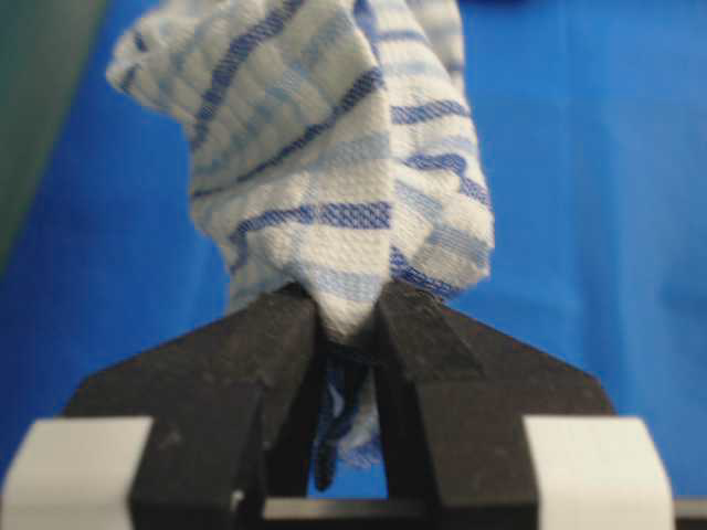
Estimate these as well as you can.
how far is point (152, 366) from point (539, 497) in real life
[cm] about 5 cm
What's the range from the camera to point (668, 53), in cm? about 61 cm
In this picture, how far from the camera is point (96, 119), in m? about 0.61 m
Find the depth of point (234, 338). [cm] about 10 cm
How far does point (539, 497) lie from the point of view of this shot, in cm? about 7 cm
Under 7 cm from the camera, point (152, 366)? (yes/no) no
